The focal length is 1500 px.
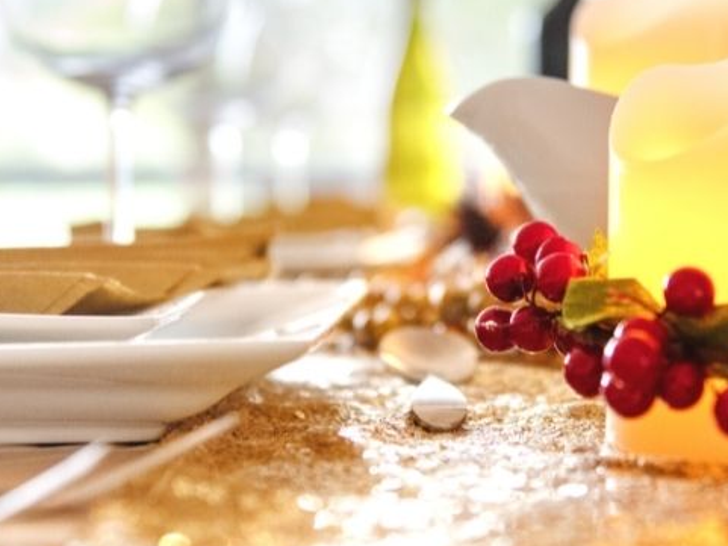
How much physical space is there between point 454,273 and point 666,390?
1.50 ft

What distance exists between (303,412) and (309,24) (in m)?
2.39

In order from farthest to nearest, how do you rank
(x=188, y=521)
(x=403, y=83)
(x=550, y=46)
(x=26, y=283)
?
(x=403, y=83) → (x=550, y=46) → (x=26, y=283) → (x=188, y=521)

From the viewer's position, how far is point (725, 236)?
41cm

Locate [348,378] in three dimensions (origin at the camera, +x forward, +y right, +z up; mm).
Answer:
(609, -6, -43)

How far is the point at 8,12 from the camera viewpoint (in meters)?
0.76

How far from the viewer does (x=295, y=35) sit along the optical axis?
2.75 meters

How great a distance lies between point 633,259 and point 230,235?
0.30 m

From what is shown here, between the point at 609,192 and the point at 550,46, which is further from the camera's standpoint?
the point at 550,46

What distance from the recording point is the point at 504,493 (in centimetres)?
38

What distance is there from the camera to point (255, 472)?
1.34ft

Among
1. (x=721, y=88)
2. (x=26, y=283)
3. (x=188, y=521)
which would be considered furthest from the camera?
(x=26, y=283)

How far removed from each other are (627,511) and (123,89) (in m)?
0.50

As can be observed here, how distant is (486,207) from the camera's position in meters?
1.43

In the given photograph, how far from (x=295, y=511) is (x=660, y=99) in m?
0.16

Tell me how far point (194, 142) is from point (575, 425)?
236 cm

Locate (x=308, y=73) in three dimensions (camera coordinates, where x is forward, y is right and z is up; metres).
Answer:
(1.90, -0.07, 0.25)

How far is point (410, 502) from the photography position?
372 millimetres

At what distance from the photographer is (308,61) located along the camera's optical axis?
81.6 inches

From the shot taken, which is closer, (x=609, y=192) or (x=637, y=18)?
(x=609, y=192)

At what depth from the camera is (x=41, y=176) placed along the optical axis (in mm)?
2839

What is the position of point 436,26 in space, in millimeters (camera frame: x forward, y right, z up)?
(2996, 145, 494)
